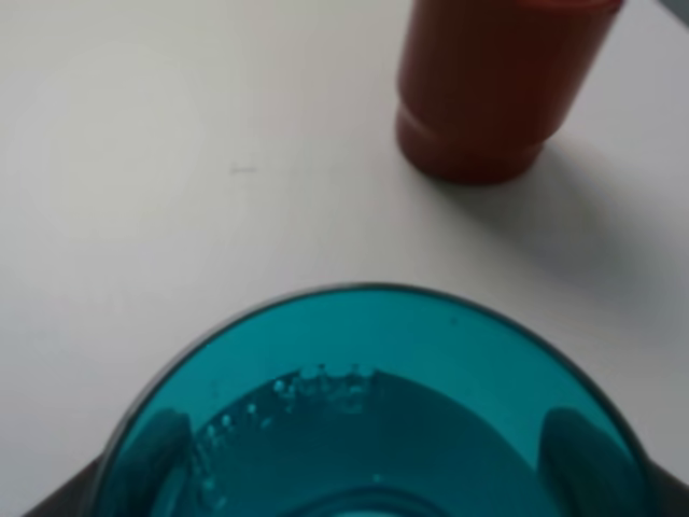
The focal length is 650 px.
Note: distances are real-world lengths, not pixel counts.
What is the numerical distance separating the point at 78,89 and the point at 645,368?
27.3cm

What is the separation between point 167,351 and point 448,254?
117mm

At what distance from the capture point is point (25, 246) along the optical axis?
25.8 centimetres

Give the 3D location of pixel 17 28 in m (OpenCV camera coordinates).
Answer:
(-0.164, -0.116, 0.331)

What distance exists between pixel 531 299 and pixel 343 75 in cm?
14.8

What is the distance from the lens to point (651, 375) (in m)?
0.248

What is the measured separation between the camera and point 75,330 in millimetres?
239

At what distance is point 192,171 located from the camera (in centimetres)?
28.6

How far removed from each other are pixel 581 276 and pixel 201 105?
0.187m

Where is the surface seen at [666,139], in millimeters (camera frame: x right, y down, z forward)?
(156, -59, 323)

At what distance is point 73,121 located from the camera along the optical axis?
298mm

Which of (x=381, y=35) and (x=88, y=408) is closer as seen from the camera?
(x=88, y=408)

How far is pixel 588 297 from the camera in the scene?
265 millimetres

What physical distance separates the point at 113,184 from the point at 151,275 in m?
0.050

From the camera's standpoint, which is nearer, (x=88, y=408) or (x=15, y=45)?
(x=88, y=408)

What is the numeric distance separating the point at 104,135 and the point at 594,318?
222 mm

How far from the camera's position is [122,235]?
26.4cm

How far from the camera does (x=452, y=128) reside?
0.864ft

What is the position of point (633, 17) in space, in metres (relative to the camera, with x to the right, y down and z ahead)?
(0.164, -0.139, 0.380)

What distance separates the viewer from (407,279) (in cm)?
26.3
